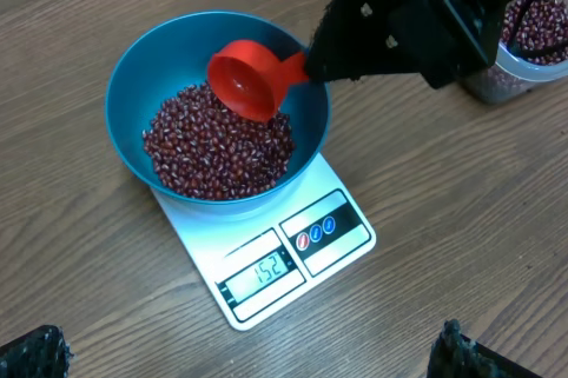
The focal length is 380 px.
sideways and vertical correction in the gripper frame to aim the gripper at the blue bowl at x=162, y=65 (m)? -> Left 0.079 m, up 0.042 m.
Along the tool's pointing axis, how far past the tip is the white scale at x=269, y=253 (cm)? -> 21.3 cm.
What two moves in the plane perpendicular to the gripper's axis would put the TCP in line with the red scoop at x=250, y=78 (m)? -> Left 0.003 m, up 0.037 m.
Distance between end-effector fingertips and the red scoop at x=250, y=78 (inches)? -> 9.2 in.
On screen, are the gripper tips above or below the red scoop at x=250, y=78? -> Below.
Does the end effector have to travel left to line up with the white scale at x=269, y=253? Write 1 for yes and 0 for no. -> 0
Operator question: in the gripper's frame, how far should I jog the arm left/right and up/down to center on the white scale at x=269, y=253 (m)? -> Right 0.013 m, down 0.106 m.
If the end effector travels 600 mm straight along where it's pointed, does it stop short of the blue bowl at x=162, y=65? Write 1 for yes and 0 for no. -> 0
